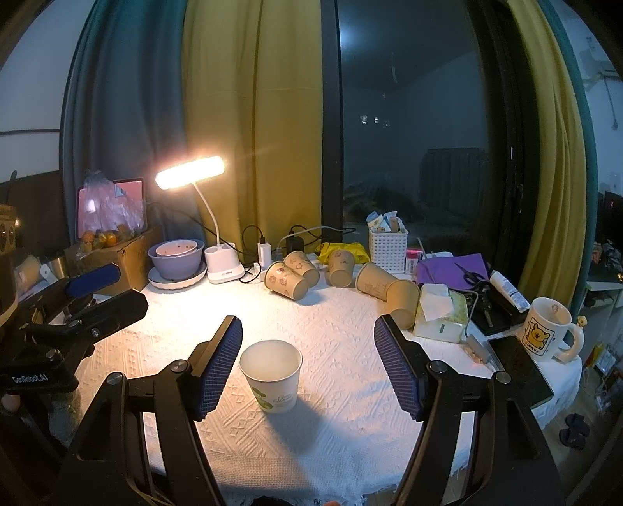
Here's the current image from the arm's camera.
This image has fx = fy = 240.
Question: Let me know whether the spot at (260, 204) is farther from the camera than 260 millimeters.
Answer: yes

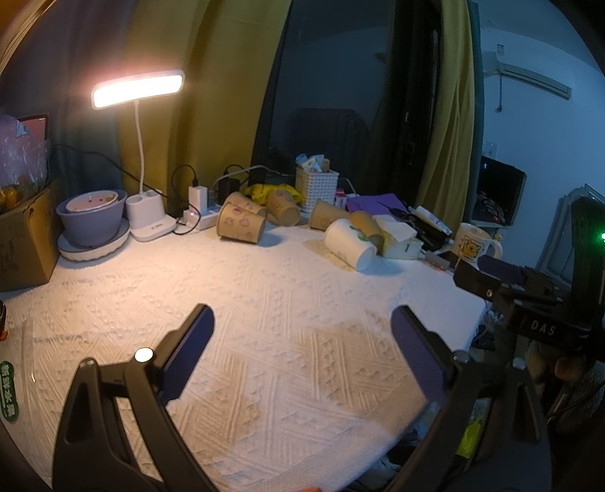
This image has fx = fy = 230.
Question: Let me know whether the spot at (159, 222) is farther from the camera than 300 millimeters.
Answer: yes

